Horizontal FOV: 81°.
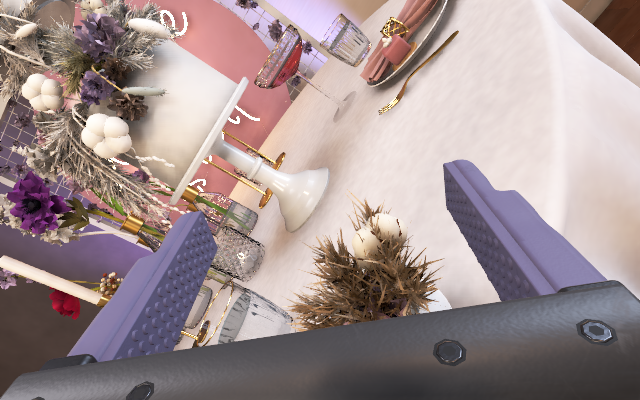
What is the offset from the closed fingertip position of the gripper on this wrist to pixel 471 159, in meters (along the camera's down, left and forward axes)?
(-0.040, -0.135, 0.181)

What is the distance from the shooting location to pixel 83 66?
0.446 m

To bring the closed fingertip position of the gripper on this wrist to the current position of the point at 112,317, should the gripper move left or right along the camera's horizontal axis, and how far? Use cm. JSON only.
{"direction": "left", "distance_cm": 5.8}

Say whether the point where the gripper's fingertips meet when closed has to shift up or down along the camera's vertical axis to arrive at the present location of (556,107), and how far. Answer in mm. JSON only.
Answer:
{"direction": "up", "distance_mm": 73}

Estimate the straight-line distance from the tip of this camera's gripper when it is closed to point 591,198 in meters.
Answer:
0.217

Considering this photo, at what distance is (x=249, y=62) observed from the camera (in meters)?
1.502

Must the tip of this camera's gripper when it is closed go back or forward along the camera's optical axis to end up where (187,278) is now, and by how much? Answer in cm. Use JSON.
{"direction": "back", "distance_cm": 2.2}

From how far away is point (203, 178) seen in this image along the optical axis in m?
1.674

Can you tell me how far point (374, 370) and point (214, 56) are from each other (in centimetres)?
159.9

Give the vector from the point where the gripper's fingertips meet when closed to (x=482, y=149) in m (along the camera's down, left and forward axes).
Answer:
(-0.048, -0.142, 0.175)

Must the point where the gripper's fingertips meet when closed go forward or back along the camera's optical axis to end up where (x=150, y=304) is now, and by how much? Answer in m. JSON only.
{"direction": "back", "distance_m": 0.045}

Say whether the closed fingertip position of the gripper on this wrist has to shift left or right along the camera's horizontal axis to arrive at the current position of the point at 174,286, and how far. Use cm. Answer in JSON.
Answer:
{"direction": "left", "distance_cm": 4.9}

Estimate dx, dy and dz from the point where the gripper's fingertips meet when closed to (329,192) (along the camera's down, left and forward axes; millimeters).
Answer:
(-15, -14, 442)

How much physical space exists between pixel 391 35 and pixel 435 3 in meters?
0.083

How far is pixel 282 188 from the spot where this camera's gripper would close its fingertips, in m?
0.484

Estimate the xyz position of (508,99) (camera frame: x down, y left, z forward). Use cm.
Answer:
(-9.0, -16.9, 33.3)

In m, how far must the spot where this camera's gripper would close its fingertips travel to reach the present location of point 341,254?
0.074

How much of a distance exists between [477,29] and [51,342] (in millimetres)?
2842

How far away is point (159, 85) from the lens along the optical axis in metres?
0.487

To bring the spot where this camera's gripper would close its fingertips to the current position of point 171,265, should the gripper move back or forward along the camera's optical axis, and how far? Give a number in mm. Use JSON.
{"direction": "back", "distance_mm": 30}
